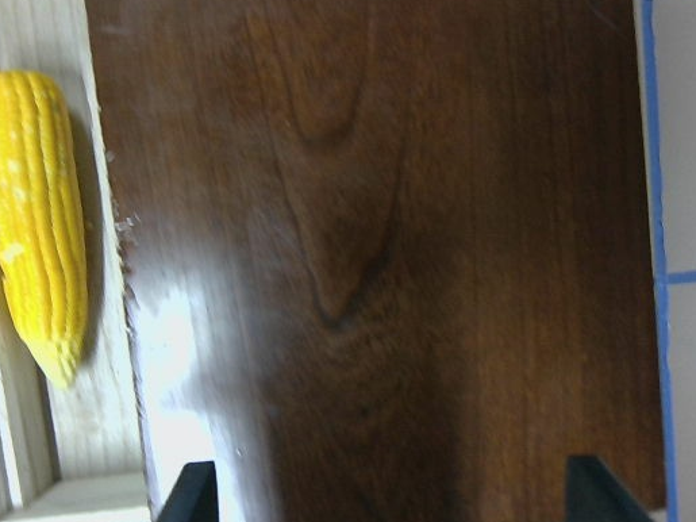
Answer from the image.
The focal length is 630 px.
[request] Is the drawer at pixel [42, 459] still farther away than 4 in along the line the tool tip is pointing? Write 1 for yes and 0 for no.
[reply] 1
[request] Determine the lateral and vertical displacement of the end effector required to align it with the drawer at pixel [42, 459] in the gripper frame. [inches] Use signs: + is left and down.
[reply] (+7.7, +3.7)
